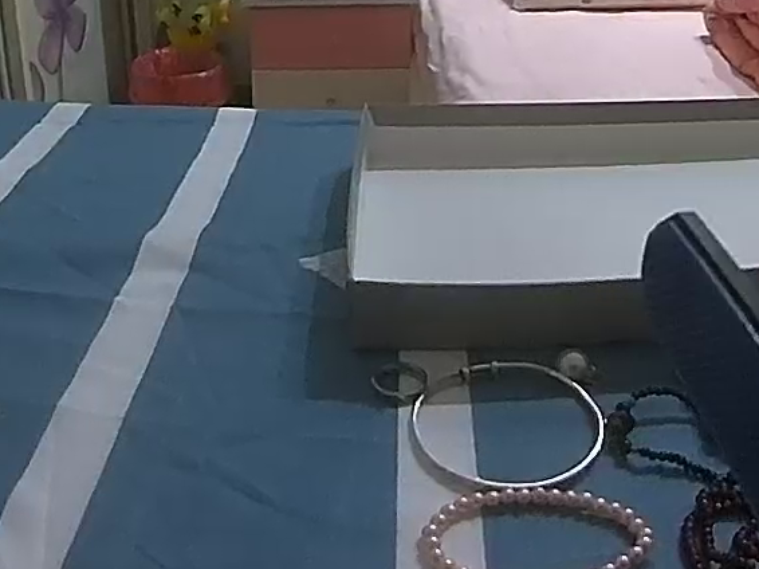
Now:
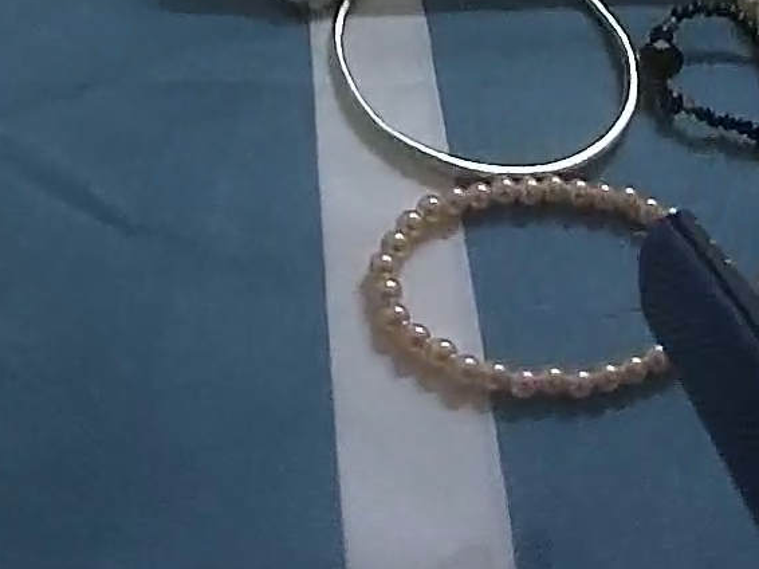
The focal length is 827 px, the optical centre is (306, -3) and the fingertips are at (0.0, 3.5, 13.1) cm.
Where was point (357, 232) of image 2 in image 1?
[417, 516]
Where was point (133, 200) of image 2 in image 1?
[285, 497]
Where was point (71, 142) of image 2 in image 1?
[247, 465]
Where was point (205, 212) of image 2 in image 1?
[330, 505]
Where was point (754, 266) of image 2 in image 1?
[669, 538]
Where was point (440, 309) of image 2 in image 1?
[463, 553]
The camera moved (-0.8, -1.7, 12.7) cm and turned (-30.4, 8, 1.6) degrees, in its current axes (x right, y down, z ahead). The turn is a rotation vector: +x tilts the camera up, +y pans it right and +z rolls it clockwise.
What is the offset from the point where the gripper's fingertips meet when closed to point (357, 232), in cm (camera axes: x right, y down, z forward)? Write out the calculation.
In image 1: (417, 516)
Lens distortion: too large to triangulate
Depth ≈ 15.4 cm
Right of the camera = (x − centre x) × depth ÷ focal length = (357 − 306) × 15.4 ÷ 827 = 0.9 cm
Down from the camera = (y − centre y) × depth ÷ focal length = (232 − (-3)) × 15.4 ÷ 827 = 4.4 cm
Offset = (right, down, depth) − fingertips = (0.9, 4.4, 15.4) − (0.0, 3.5, 13.1) = (0.9, 0.9, 2.3) cm
Between the fingers? no
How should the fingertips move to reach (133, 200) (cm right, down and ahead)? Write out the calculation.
In image 1: (285, 497)
Lens distortion: too large to triangulate
Depth ≈ 15.8 cm
Right of the camera ≈ -3.4 cm
Down from the camera ≈ 4.0 cm
Offset = (right, down, depth) − fingertips = (-3.4, 4.0, 15.8) − (0.0, 3.5, 13.1) = (-3.4, 0.5, 2.7) cm
Between the fingers? no
